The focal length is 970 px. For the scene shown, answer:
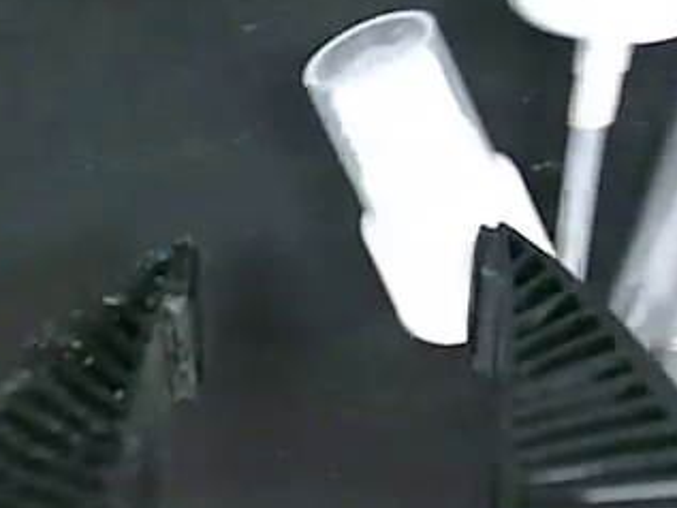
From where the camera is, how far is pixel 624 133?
140 millimetres

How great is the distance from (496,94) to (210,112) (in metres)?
0.041

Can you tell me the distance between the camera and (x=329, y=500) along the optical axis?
7.00 inches

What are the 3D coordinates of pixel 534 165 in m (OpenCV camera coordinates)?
(0.029, -0.013, 0.143)

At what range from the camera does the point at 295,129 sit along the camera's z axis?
0.450 feet

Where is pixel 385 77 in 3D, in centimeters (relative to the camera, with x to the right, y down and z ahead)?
(0.7, -2.4, 13.2)

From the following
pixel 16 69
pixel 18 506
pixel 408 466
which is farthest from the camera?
pixel 408 466

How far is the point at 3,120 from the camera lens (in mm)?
134

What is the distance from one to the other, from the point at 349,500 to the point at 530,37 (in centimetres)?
9.0

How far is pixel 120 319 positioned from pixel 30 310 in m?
0.045

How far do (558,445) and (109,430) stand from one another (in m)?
0.044

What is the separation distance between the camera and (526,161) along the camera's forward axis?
0.467 ft

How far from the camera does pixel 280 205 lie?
0.144 meters

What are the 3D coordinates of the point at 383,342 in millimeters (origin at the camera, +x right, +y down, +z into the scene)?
(7, 14, 159)

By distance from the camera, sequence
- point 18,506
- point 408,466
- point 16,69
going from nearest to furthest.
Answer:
point 18,506
point 16,69
point 408,466

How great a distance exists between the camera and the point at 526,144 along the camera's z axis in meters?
0.141

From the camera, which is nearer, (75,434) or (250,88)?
(75,434)

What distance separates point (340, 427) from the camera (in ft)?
0.553

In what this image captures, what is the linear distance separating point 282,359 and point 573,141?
0.058m

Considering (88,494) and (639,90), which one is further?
(639,90)

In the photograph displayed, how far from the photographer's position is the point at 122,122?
13.5 centimetres

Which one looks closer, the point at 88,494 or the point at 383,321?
the point at 88,494

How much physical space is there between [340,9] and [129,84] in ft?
0.103
